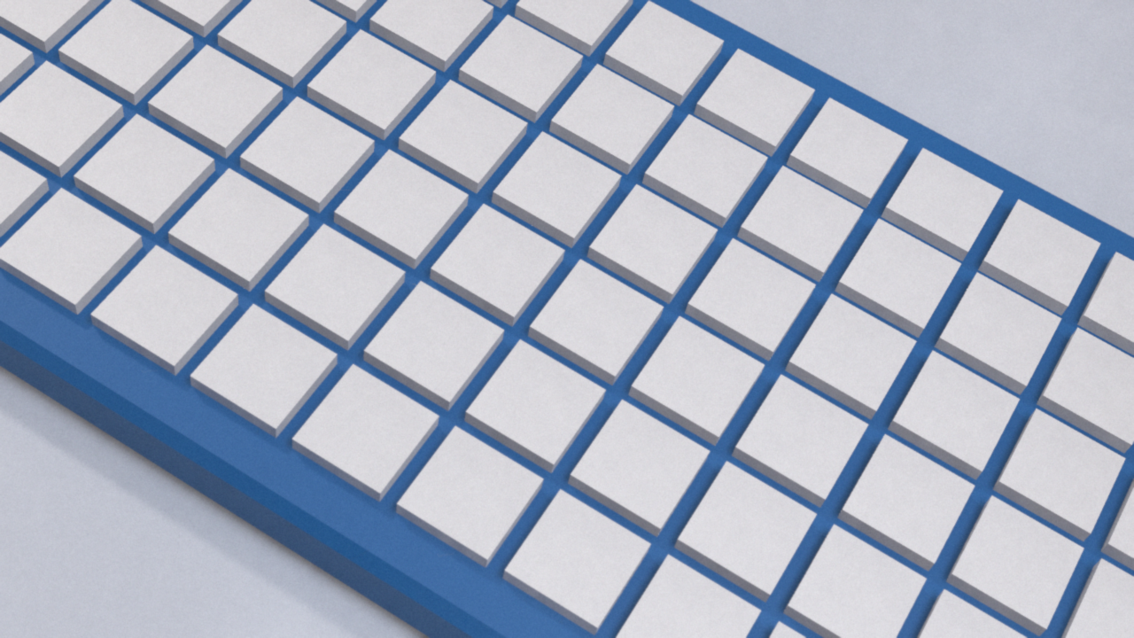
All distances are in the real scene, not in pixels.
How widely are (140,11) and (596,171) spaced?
0.277 ft

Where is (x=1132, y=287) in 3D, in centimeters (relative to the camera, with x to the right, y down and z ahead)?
(9.8, -0.5, 29.0)

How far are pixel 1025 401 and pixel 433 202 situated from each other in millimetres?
104

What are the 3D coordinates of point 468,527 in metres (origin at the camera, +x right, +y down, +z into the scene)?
(-0.015, 0.031, 0.250)

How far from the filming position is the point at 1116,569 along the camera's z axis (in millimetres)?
260

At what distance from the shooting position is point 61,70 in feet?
0.932

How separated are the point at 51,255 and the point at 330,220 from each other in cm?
4.5

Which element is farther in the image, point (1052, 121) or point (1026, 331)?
point (1052, 121)

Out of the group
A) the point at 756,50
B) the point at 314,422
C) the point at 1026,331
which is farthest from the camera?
the point at 756,50

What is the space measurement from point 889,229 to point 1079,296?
1.38 inches

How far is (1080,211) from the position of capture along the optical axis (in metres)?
0.301

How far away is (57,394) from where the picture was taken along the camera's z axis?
26.6cm

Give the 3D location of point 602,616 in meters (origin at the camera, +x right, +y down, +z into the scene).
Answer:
(0.005, 0.043, 0.245)

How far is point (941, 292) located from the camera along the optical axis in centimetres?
28.4

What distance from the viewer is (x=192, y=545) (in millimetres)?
261

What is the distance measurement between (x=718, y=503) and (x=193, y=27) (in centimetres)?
12.5

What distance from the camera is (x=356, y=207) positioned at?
27.7 cm

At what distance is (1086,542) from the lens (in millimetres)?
265

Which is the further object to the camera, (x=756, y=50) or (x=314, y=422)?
(x=756, y=50)

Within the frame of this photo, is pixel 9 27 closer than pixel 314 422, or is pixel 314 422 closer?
pixel 314 422

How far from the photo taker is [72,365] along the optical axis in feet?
0.848

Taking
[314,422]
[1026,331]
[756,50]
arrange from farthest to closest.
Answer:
[756,50] > [1026,331] > [314,422]

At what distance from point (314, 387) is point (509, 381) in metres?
0.030
